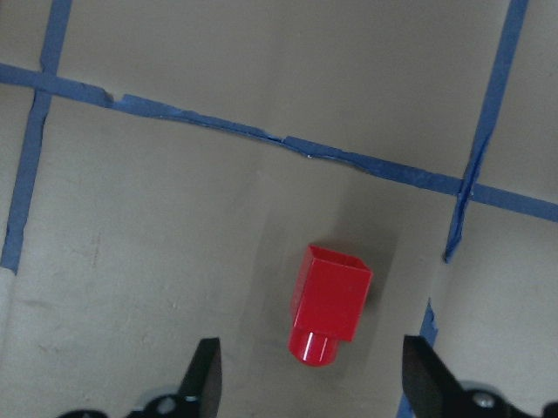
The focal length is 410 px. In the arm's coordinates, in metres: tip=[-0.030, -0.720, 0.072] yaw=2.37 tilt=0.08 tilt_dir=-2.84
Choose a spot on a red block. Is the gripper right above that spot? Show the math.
Red block: at (334, 280)
Spot straight below the gripper: (302, 323)
Gap right in the image ≈ 0.016 m
Gap up in the image ≈ 0.021 m
Image right, in the arm's axes = (cos(yaw), sin(yaw)) = (cos(2.37), sin(2.37)) = (-0.717, 0.697)
Image up, in the arm's axes = (-sin(yaw), cos(yaw)) = (-0.697, -0.717)
Move = gap right * image right + gap up * image up = 0.016 * (-0.717, 0.697) + 0.021 * (-0.697, -0.717) = (-0.026, -0.004) m
Goal = tip + move = (-0.030, -0.720) + (-0.026, -0.004) = (-0.056, -0.724) m
Distance to move = sqrt((-0.026)^2 + (-0.004)^2) = 0.026 m
Lined up (within 0.02 m)? 0.026 >= 0.02, so no
